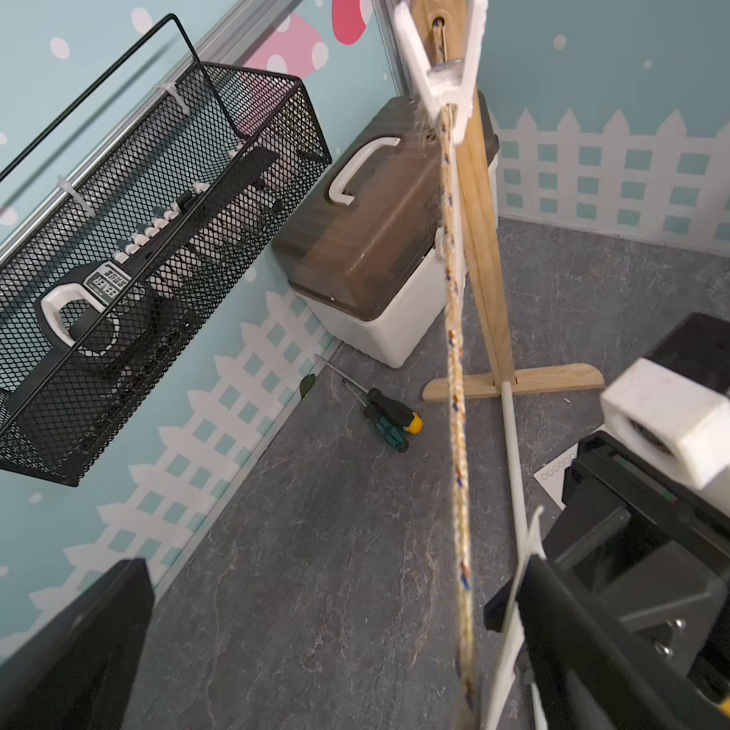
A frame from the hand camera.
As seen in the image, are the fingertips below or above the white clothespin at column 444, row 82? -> Below.
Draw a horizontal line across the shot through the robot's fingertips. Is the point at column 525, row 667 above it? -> No.
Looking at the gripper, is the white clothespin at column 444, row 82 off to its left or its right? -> Right.
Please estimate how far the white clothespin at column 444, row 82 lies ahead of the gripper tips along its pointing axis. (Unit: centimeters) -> Approx. 13.3 cm.
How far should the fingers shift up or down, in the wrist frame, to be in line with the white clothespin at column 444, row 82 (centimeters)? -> 10.5 cm up.
